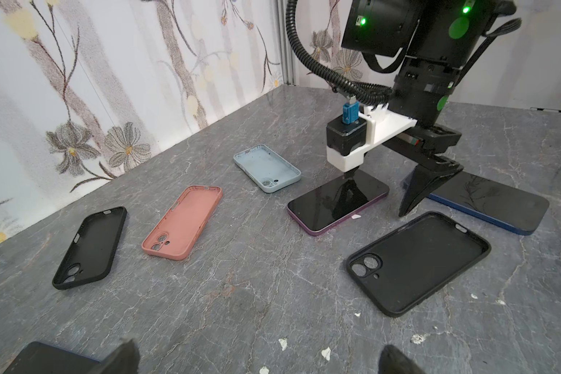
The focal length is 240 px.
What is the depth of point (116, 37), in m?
0.503
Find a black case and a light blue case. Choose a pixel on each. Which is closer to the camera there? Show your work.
Black case: at (421, 255), depth ~ 27.8 cm
Light blue case: at (270, 170), depth ~ 45.4 cm
Comparison: 27.8 < 45.4
Answer: black case
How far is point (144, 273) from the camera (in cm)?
32.9
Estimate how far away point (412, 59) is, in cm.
25.6
